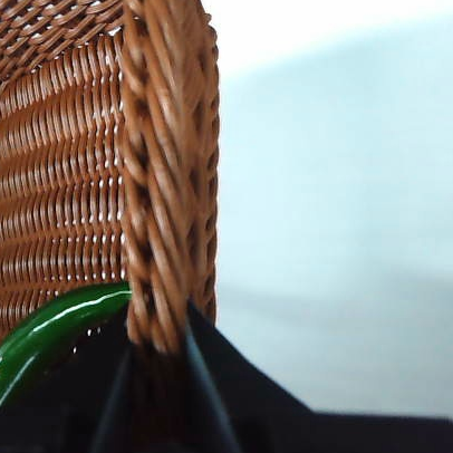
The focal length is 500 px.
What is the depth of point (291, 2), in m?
0.382
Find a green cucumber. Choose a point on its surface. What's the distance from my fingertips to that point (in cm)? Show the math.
Where the fingertips would meet: pixel (157, 315), depth ~ 13.4 cm
Green cucumber: pixel (44, 343), depth ~ 17.1 cm
Forward = object depth - fingertip depth = 17.1 - 13.4 = 3.7 cm
Right of the fingertips ~ -3.9 cm
Down from the fingertips ~ 1.7 cm
Total distance = sqrt(forward**2 + right**2 + down**2) = sqrt(3.7**2 + (-3.9)**2 + 1.7**2) = 5.6 cm
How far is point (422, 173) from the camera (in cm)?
28.1
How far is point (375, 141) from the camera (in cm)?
30.4
